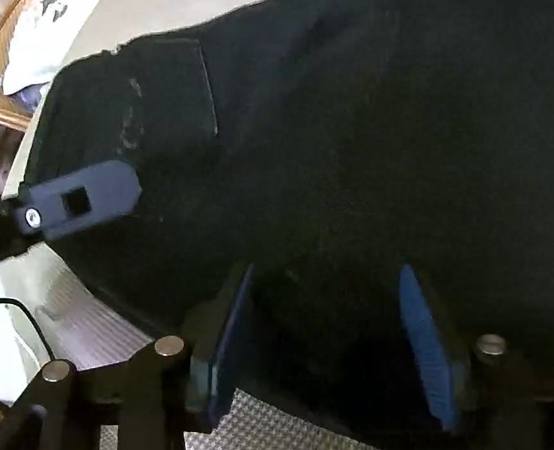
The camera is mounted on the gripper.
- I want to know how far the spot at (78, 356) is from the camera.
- 9.1 in
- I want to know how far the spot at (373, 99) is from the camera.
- 6.3 in
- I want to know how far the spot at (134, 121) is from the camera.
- 9.4 in
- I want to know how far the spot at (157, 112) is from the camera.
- 9.1 in
